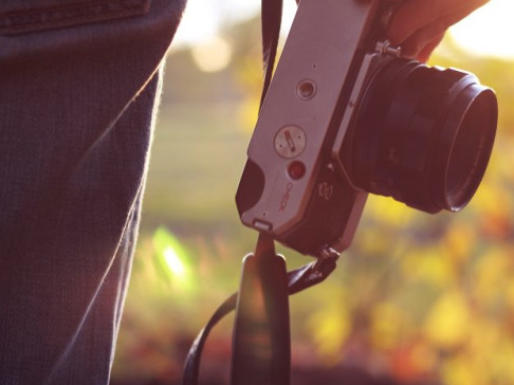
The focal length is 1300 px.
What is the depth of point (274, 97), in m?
0.550
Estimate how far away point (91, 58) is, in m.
0.454
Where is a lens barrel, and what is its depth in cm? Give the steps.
Position in the image: (422, 134)
Endpoints: (417, 61), (428, 212)
Apparent size = sqrt((428 - 417)^2 + (212 - 61)^2) = 151 px
Physical size ≈ 6.3 cm
Depth = focal length * physical size / apparent size = 1300 * 6.3 / 151 = 54.2 cm
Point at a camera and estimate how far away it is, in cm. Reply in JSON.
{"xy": [356, 113], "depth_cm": 54.4}
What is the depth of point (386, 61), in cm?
54.7
